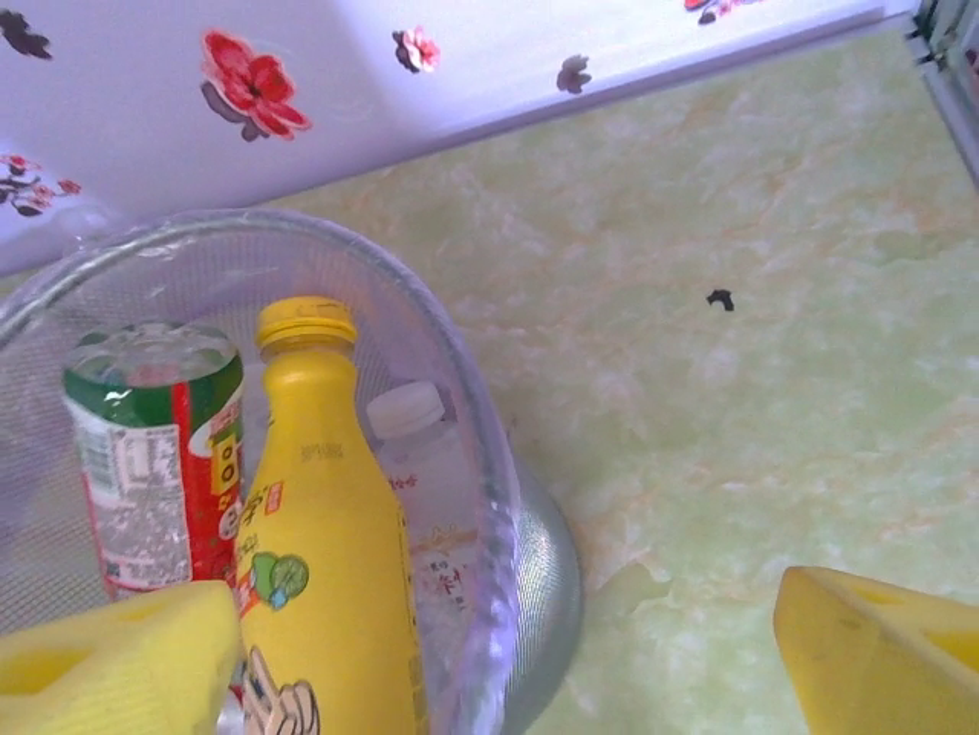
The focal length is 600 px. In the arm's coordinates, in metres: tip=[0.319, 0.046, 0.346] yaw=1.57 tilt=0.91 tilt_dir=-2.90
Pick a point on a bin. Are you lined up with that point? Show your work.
Bin: at (487, 460)
Going straight down, the gripper lands at: (661, 633)
Gap right in the picture ~ -0.021 m
Gap up in the picture ~ 0.040 m
Picture right, in the arm's axes = (cos(yaw), sin(yaw)) = (cos(1.57), sin(1.57)) = (0.001, 1.000)
Picture up, in the arm's axes = (-sin(yaw), cos(yaw)) = (-1.000, 0.001)
Move = gap right * picture right + gap up * picture up = -0.021 * (0.001, 1.000) + 0.040 * (-1.000, 0.001) = (-0.040, -0.021) m
Target = tip + move = (0.319, 0.046) + (-0.040, -0.021) = (0.279, 0.025) m
Length of the move = sqrt((-0.040)**2 + (-0.021)**2) = 0.045 m
Lined up (within 0.02 m)? 0.045 >= 0.02, so no
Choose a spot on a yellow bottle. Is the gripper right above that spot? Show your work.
Yellow bottle: at (314, 521)
Going straight down, the gripper lands at: (661, 633)
Gap right in the picture ~ -0.101 m
Gap up in the picture ~ 0.036 m
Picture right, in the arm's axes = (cos(yaw), sin(yaw)) = (cos(1.57), sin(1.57)) = (0.001, 1.000)
Picture up, in the arm's axes = (-sin(yaw), cos(yaw)) = (-1.000, 0.001)
Move = gap right * picture right + gap up * picture up = -0.101 * (0.001, 1.000) + 0.036 * (-1.000, 0.001) = (-0.036, -0.101) m
Target = tip + move = (0.319, 0.046) + (-0.036, -0.101) = (0.283, -0.055) m
Length of the move = sqrt((-0.036)**2 + (-0.101)**2) = 0.107 m
Lined up (within 0.02 m)? 0.107 >= 0.02, so no
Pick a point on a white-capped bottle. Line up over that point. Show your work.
White-capped bottle: at (436, 490)
Going straight down, the gripper lands at: (661, 633)
Gap right in the picture ~ -0.096 m
Gap up in the picture ~ 0.069 m
Picture right, in the arm's axes = (cos(yaw), sin(yaw)) = (cos(1.57), sin(1.57)) = (0.001, 1.000)
Picture up, in the arm's axes = (-sin(yaw), cos(yaw)) = (-1.000, 0.001)
Move = gap right * picture right + gap up * picture up = -0.096 * (0.001, 1.000) + 0.069 * (-1.000, 0.001) = (-0.069, -0.096) m
Target = tip + move = (0.319, 0.046) + (-0.069, -0.096) = (0.250, -0.050) m
Length of the move = sqrt((-0.069)**2 + (-0.096)**2) = 0.118 m
Lined up before the move (within 0.02 m)? 0.118 >= 0.02, so no
